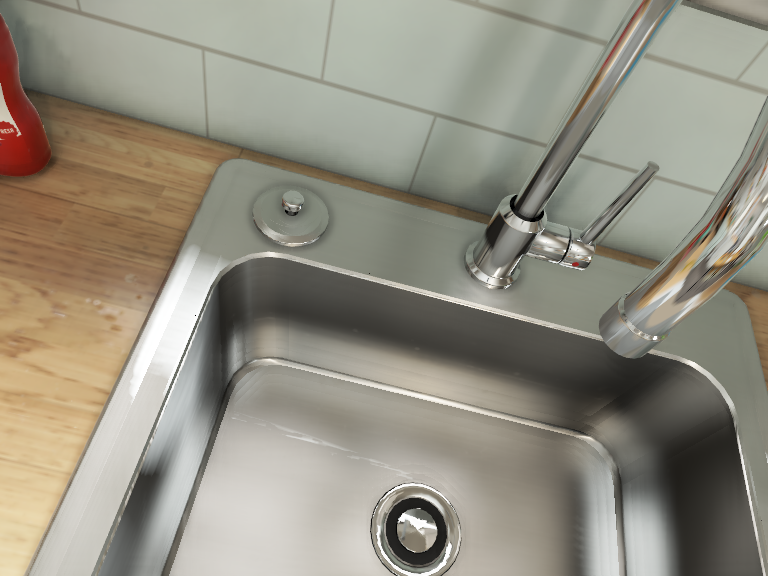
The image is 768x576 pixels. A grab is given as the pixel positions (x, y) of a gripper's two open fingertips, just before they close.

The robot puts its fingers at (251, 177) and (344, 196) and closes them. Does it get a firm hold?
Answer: No

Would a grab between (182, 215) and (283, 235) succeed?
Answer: No

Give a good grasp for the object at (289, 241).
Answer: [[239, 210], [339, 222]]

